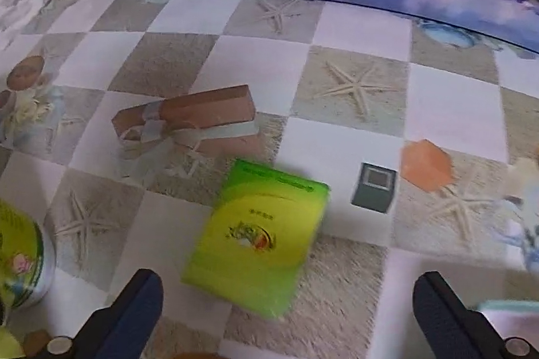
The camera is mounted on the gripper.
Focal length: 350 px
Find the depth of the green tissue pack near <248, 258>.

Maybe 14.6 cm.

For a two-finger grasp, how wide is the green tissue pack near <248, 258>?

roughly 4.6 cm

